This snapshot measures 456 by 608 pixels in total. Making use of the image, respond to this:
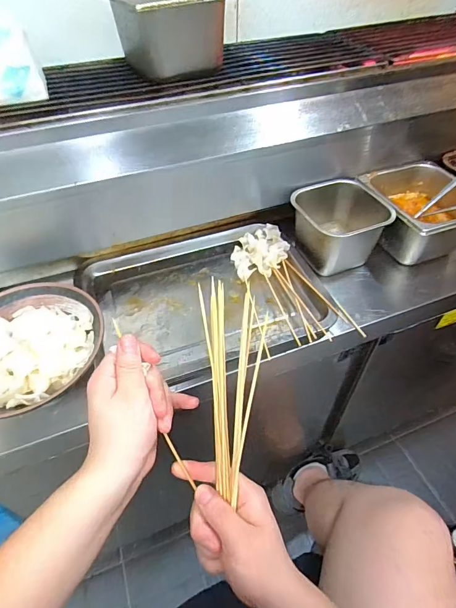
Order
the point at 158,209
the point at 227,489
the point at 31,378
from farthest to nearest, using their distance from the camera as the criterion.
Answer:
the point at 158,209, the point at 31,378, the point at 227,489

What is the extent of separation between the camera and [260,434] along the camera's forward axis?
2.803 ft

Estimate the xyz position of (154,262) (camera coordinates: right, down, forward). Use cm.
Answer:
(-12.4, -7.0, 62.1)

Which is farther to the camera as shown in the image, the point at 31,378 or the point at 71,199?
the point at 71,199

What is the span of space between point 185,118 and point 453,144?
538 mm

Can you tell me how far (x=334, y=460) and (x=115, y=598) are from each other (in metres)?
0.656

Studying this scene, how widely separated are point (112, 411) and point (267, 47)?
2.085ft

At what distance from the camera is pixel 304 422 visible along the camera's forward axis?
0.813m

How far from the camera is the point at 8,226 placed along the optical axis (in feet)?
1.893

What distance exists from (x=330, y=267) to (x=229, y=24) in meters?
0.515

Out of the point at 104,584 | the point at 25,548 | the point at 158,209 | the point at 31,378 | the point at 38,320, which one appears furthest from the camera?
the point at 104,584

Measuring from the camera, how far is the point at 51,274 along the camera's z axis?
599 millimetres

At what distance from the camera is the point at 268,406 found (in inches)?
32.98

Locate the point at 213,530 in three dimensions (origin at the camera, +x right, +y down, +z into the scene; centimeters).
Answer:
(-1.3, 20.1, 32.8)

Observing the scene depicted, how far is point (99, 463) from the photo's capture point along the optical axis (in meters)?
0.315

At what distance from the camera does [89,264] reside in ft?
1.943

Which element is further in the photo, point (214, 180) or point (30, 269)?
point (214, 180)

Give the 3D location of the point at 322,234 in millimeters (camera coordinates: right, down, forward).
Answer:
(138, -102, 542)

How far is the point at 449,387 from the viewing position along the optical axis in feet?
4.589

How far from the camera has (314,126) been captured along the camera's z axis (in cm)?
55.8

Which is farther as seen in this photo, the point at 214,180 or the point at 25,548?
the point at 214,180

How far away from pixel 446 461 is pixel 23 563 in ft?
3.681

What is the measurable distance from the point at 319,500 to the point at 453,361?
1038 millimetres
